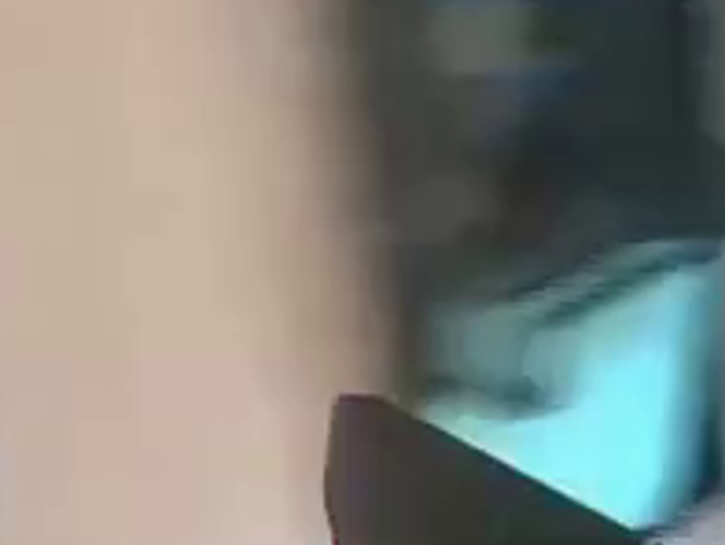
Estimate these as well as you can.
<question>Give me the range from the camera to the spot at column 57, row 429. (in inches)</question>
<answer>It's 9.2 in away.</answer>
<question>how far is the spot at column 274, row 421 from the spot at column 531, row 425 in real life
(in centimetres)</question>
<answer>Estimated: 6.3 cm.</answer>
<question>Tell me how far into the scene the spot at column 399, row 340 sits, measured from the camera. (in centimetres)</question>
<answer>Approximately 28.4 cm.</answer>
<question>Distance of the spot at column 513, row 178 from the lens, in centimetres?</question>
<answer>28.3 cm or so.</answer>
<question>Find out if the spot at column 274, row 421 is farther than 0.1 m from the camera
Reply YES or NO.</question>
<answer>YES</answer>
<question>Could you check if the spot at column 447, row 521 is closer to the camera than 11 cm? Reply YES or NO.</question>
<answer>YES</answer>
